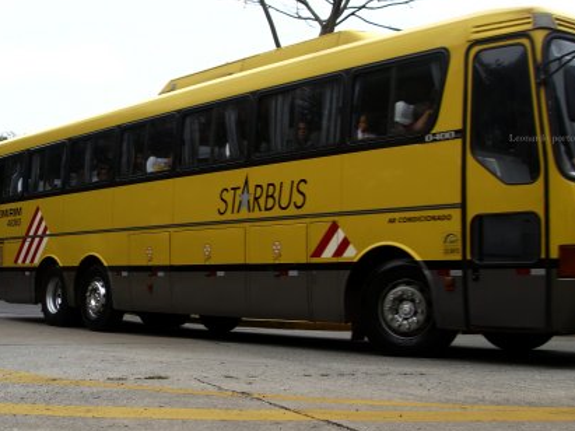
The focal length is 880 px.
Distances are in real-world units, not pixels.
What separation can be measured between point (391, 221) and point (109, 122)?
6.23 meters

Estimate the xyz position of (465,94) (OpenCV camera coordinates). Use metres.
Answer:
(1.67, -1.14, 8.24)

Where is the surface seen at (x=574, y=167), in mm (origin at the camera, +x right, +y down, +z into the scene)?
(2472, -417, 7521)

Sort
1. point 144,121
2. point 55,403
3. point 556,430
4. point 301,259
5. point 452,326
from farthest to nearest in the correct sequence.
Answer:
point 144,121, point 301,259, point 452,326, point 55,403, point 556,430

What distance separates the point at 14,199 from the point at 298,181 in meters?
7.81

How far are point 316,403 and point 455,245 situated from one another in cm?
298

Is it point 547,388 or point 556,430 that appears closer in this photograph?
point 556,430

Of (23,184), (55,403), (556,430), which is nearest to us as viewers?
(556,430)

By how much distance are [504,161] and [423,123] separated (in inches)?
41.6

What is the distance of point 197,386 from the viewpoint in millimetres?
6470

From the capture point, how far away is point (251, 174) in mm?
10692

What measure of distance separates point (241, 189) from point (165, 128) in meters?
2.11

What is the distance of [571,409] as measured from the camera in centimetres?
551

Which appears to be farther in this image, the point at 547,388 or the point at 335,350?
the point at 335,350

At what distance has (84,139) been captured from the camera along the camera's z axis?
14203mm

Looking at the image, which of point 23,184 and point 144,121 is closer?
point 144,121

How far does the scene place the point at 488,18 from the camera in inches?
324

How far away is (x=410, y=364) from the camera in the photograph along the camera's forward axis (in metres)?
8.09

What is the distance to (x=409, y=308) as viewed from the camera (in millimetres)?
8844

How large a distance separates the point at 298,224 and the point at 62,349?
2870 millimetres

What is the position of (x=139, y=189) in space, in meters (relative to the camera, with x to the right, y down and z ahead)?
(-2.11, -0.37, 12.71)

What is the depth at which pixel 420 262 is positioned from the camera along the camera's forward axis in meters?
8.51

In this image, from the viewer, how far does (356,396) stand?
6083 millimetres
